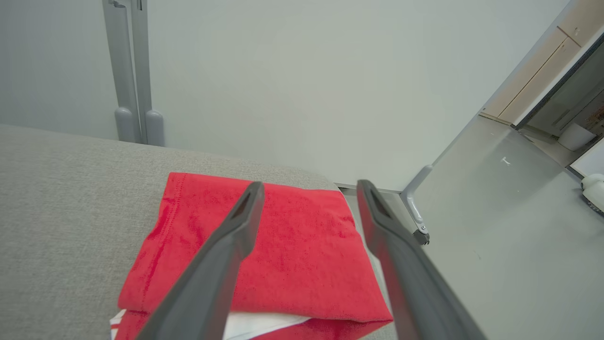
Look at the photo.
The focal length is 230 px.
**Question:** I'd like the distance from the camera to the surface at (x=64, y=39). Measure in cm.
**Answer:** 44.5 cm.

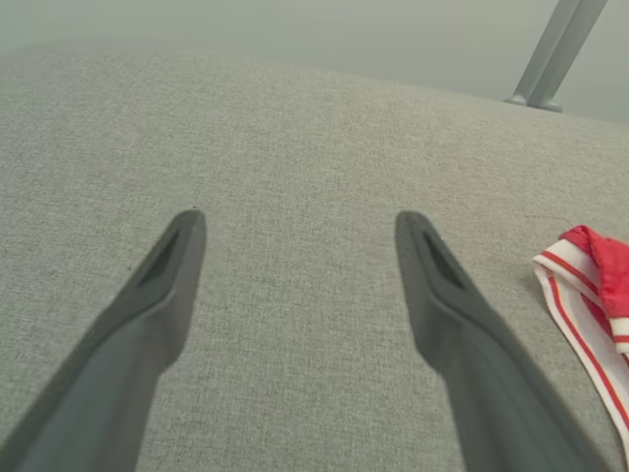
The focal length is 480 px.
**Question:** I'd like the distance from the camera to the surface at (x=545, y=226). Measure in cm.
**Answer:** 31.8 cm.

